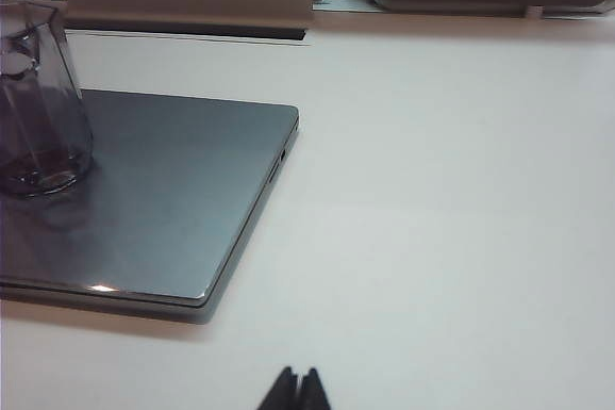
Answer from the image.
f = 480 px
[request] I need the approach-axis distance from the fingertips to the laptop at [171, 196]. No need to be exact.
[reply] 208 mm
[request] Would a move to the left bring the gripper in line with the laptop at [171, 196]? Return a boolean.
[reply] true
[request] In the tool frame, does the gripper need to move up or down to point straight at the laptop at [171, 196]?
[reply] down
